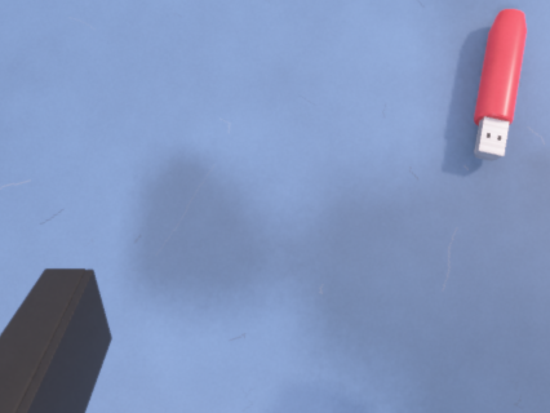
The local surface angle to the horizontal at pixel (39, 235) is 0°.
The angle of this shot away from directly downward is 10°.
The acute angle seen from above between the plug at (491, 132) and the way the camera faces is 17°.
